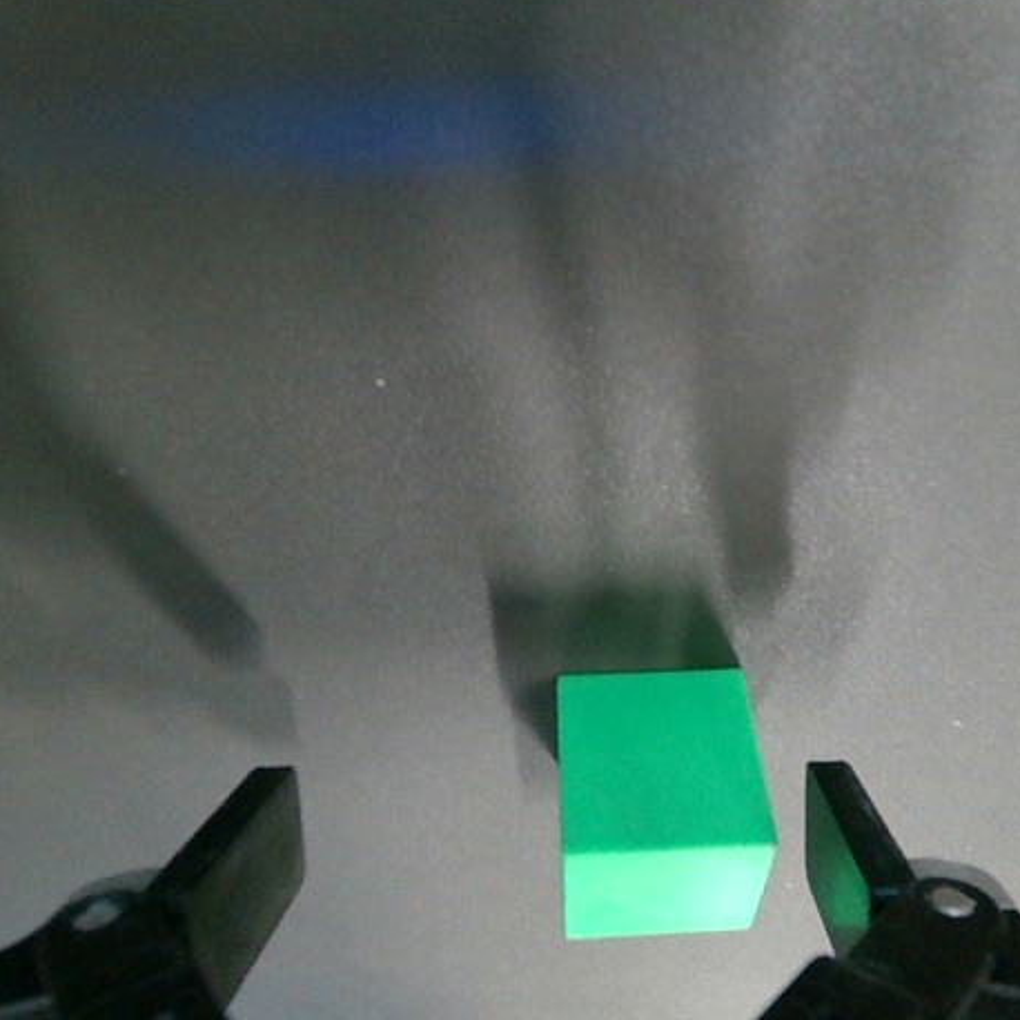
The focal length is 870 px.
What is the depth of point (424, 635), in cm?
14.8
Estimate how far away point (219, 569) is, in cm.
13.4
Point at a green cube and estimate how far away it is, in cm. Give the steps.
Position in the image: (660, 793)
Edges: (658, 668), (672, 933)
Size in the image = sqrt((672 - 658)^2 + (933 - 668)^2) = 265 px
Physical size ≈ 4.7 cm
Depth = focal length * physical size / size in the image = 870 * 4.7 / 265 = 15.4 cm
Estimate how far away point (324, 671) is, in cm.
15.3
